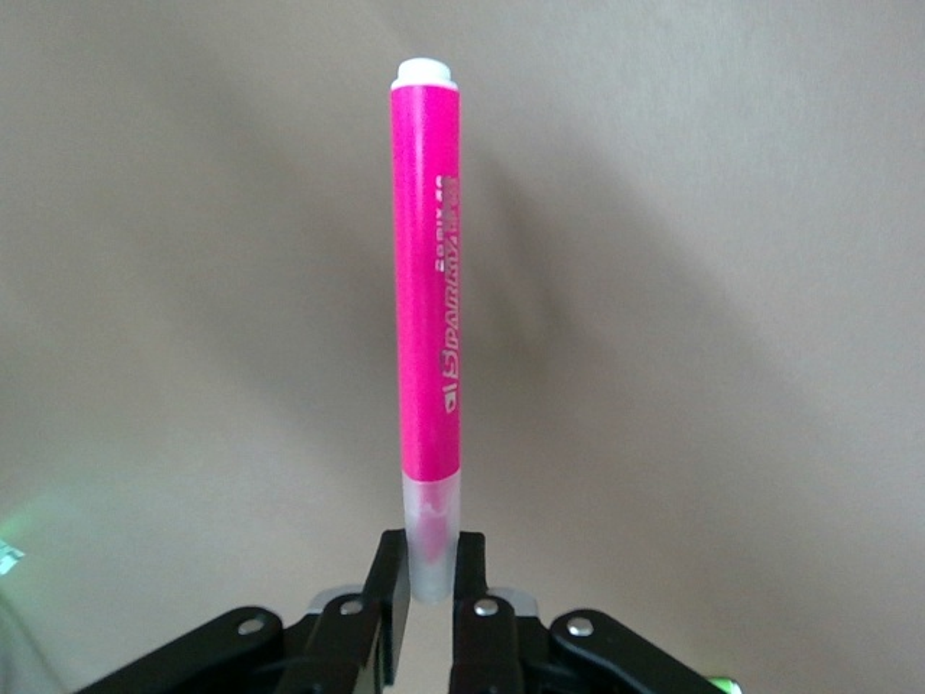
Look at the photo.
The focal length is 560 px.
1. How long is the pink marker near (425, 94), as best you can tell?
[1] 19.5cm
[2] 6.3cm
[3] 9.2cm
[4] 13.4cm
[4] 13.4cm
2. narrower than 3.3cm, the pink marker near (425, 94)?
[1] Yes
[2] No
[1] Yes
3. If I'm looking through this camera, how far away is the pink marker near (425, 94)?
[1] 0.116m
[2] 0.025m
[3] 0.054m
[1] 0.116m
